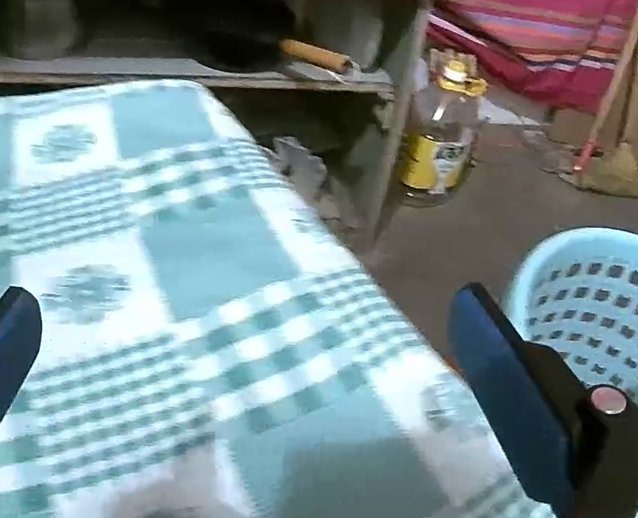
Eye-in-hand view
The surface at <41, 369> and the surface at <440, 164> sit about 101.1cm from each other.
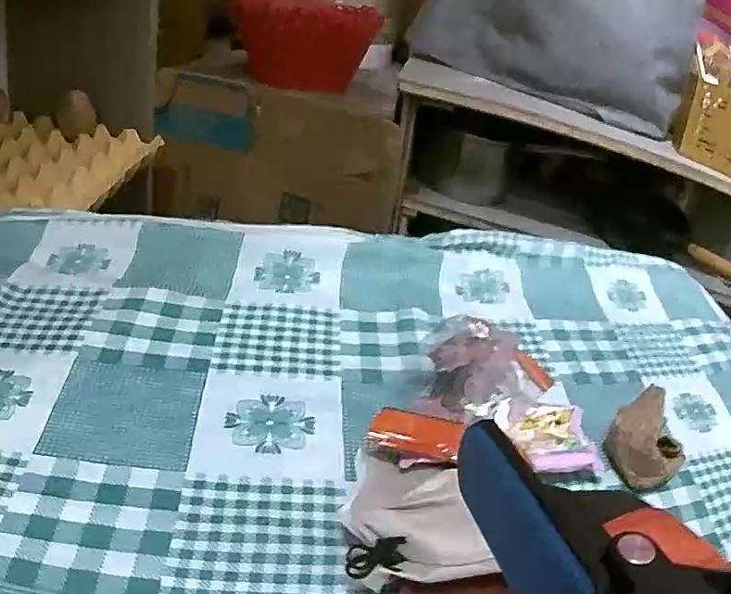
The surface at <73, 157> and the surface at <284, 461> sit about 55.1cm from each other.
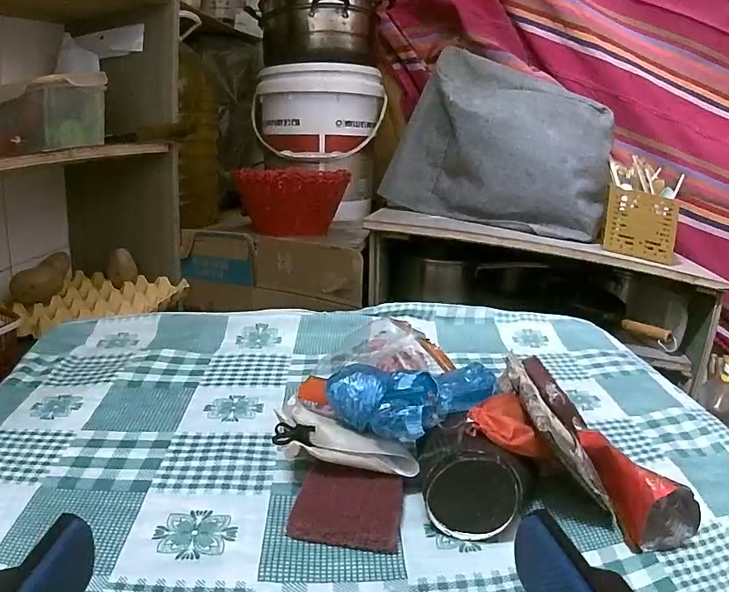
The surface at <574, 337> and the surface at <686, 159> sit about 86.8cm from each other.
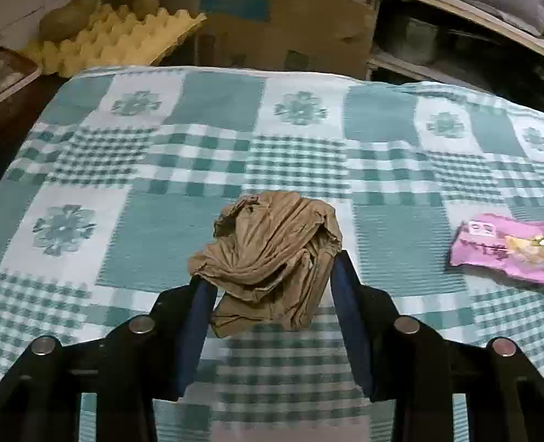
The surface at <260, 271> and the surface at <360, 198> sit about 15.2cm from each other.
